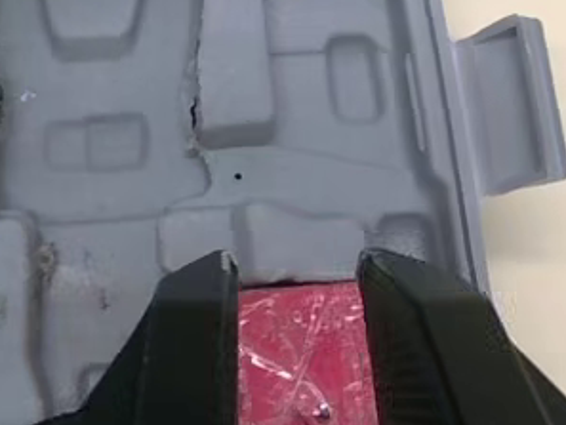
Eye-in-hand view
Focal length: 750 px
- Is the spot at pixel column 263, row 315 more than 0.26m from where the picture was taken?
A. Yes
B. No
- B
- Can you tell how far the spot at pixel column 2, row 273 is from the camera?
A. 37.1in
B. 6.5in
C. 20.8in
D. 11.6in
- B
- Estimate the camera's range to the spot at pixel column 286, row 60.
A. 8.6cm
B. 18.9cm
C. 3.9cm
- B
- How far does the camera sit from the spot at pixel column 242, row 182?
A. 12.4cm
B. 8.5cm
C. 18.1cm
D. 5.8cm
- C
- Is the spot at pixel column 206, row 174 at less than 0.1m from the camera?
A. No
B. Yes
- A
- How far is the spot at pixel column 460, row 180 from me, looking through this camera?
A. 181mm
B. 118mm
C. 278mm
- A
